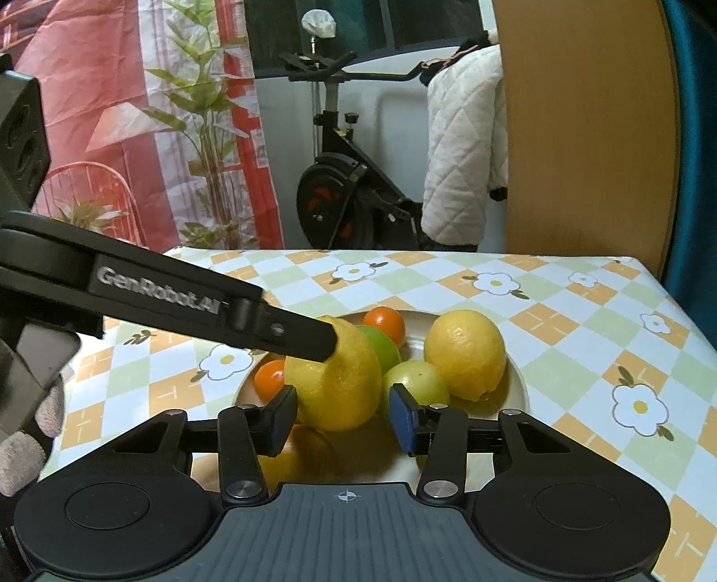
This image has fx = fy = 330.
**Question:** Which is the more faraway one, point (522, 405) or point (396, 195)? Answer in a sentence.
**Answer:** Point (396, 195) is further away.

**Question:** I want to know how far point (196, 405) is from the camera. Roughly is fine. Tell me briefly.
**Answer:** 254 mm from the camera.

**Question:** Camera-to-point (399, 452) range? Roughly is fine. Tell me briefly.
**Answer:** Somewhere near 193 mm.

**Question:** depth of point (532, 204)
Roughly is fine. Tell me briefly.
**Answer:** 498 mm from the camera.

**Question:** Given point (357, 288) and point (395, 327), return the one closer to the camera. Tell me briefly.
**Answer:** Point (395, 327).

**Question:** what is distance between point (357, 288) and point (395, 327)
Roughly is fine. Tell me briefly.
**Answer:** About 141 mm, straight-line.

